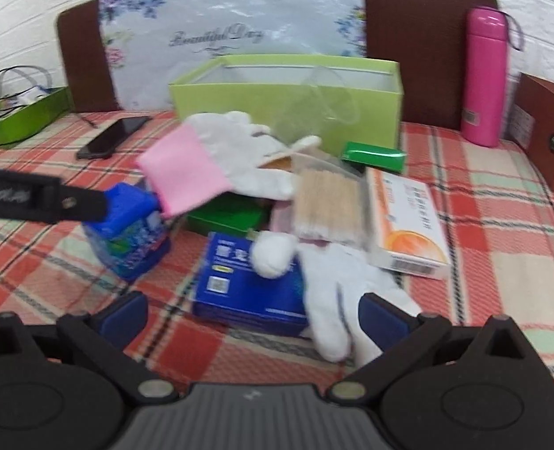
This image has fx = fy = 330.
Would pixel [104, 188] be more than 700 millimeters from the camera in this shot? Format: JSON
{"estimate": false}
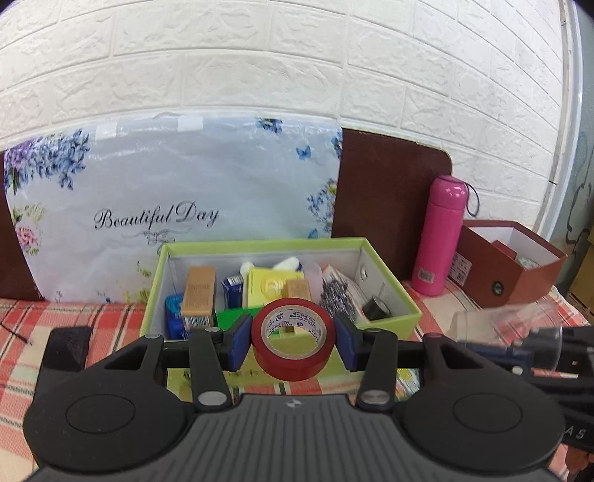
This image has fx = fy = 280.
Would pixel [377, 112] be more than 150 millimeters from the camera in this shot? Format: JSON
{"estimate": true}
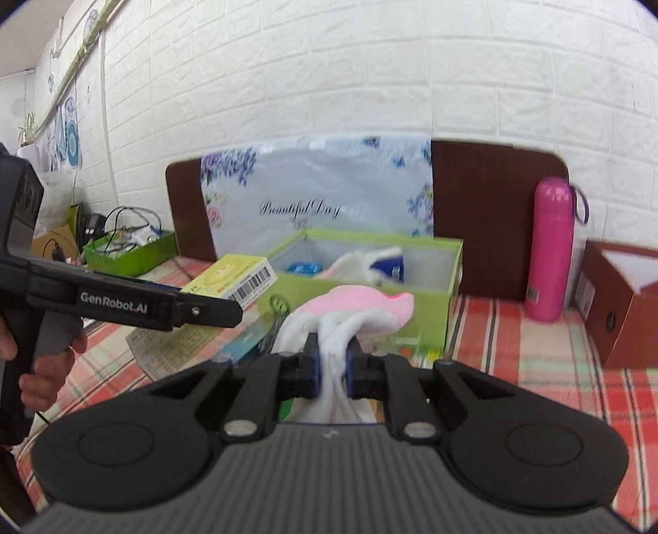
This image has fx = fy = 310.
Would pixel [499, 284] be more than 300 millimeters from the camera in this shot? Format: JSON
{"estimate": true}
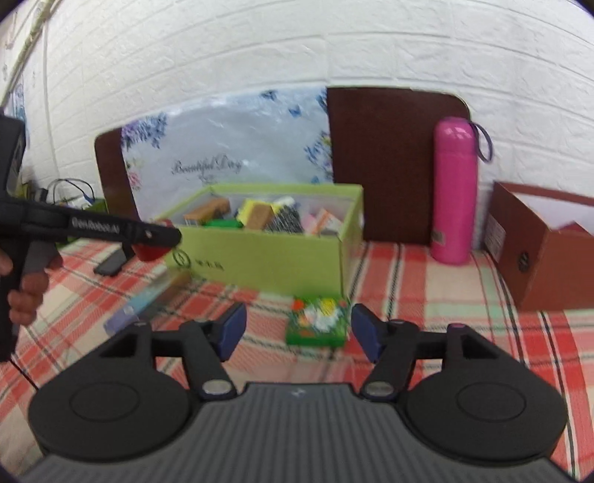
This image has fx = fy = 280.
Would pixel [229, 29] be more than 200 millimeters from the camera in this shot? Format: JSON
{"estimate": true}
